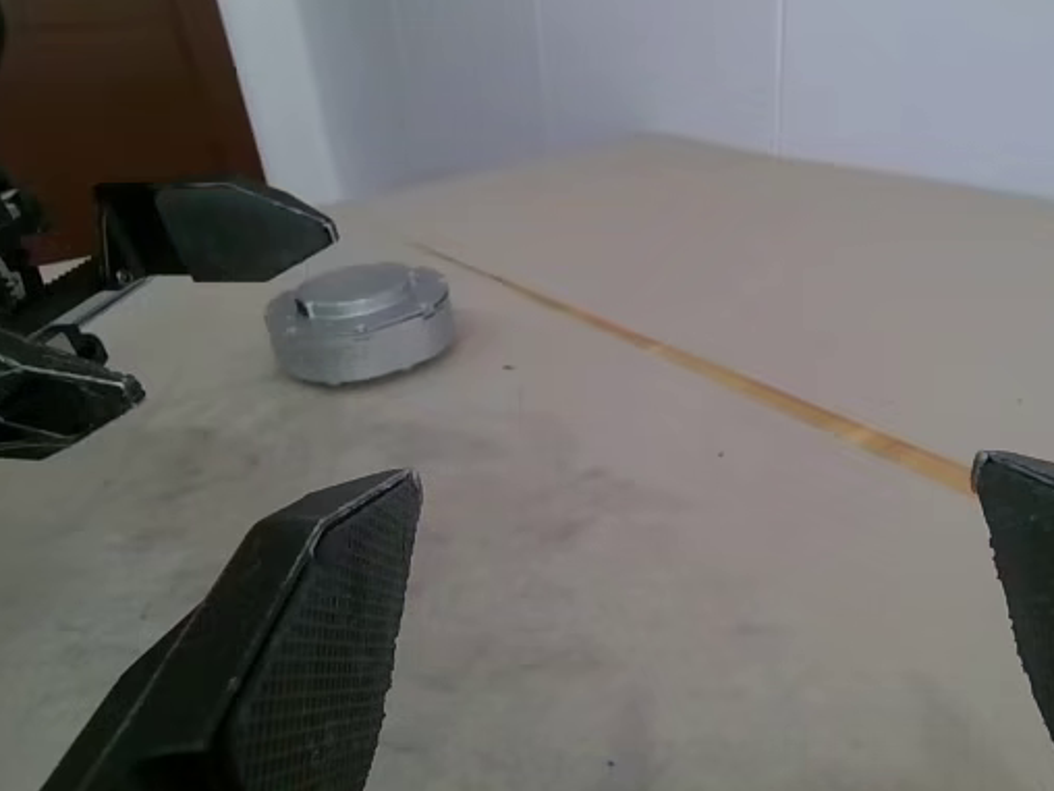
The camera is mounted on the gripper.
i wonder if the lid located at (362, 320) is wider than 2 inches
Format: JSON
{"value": true}

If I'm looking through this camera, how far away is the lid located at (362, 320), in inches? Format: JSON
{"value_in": 14.8}

